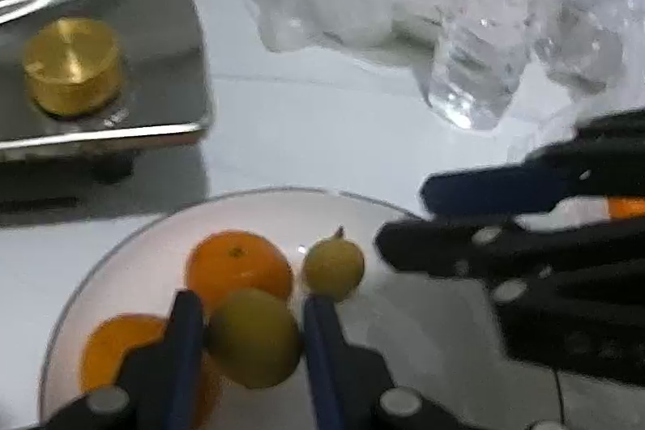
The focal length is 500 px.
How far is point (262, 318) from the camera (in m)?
0.116
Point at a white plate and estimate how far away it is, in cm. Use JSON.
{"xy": [435, 332], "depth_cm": 18.7}
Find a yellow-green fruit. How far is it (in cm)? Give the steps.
Pixel: (254, 342)
Edge pixels: (234, 381), (275, 297)
Apparent size = sqrt((275 - 234)^2 + (381 - 297)^2) = 93 px
Actual size: about 2.3 cm
Depth = focal length * actual size / apparent size = 500 * 2.3 / 93 = 12.4 cm
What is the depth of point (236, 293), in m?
0.124
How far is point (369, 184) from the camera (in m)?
0.274
